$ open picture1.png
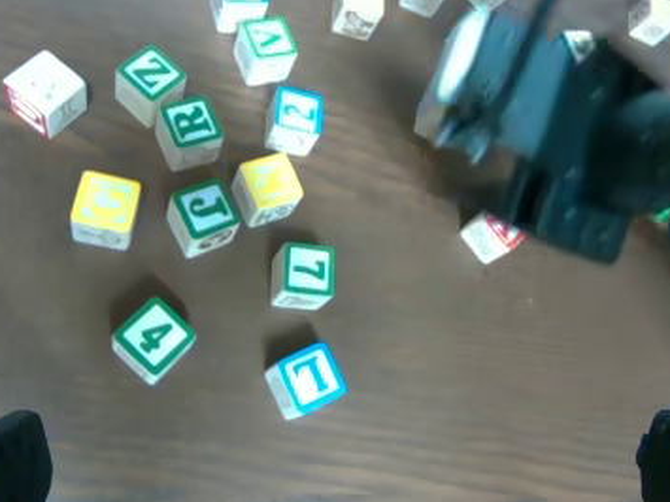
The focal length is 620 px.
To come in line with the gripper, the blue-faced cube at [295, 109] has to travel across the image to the right.
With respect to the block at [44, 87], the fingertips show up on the right side of the frame.
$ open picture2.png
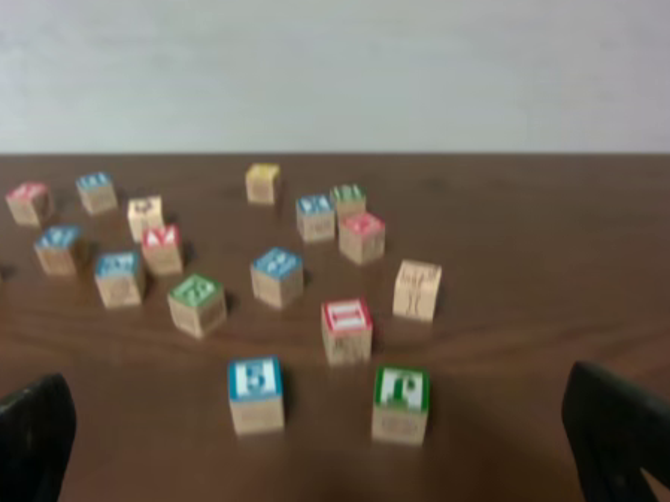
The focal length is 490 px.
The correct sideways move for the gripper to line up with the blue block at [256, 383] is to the left.
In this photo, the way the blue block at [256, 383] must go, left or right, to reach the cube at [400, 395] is right.
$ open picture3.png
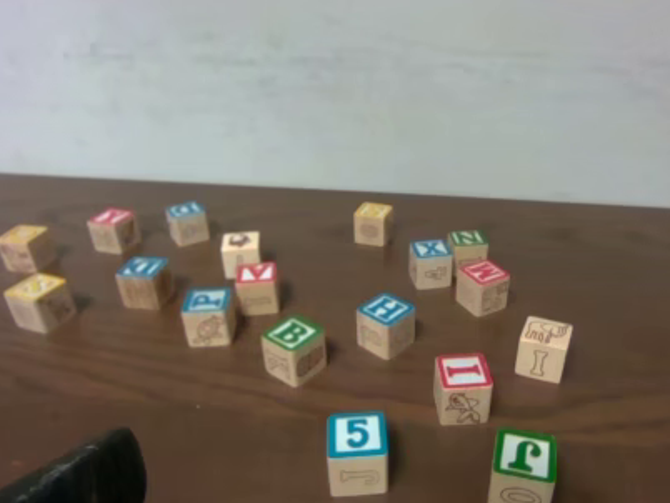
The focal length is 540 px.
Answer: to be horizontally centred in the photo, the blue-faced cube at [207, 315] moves right.
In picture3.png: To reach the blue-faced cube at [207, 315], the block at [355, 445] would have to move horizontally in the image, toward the left.
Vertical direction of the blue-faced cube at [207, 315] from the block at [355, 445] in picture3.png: up
